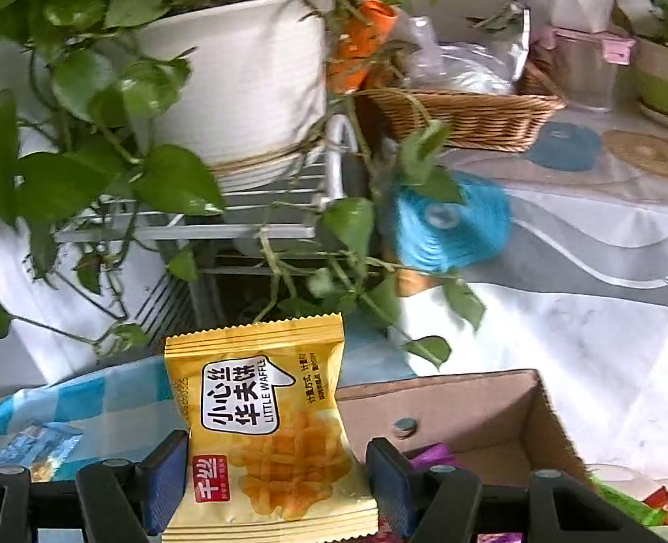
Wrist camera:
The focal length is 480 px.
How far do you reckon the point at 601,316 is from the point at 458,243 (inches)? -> 6.6
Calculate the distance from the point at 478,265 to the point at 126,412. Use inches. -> 13.6
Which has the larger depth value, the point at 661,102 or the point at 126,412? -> point at 661,102
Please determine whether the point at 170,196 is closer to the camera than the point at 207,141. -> Yep
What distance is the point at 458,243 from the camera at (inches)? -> 16.3
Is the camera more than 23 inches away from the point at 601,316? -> Nope
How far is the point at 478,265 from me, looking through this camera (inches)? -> 16.6
